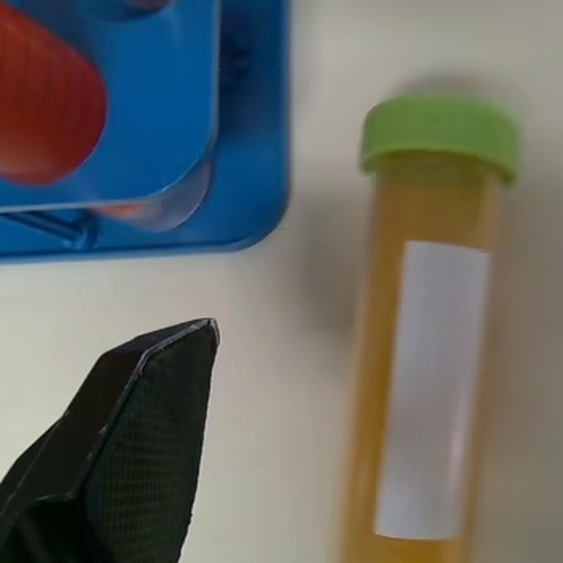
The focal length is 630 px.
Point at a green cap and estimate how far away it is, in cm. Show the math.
Position in the image: (473, 128)
Edge pixels: (365, 129), (519, 143)
Apparent span = √((519 − 365)² + (143 − 129)²) = 155 px
True span ≈ 3.1 cm
Depth = focal length × true span ÷ apparent span = 630 × 3.1 ÷ 155 = 12.6 cm
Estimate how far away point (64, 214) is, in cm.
15.2
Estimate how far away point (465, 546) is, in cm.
12.6
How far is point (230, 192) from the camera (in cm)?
15.1
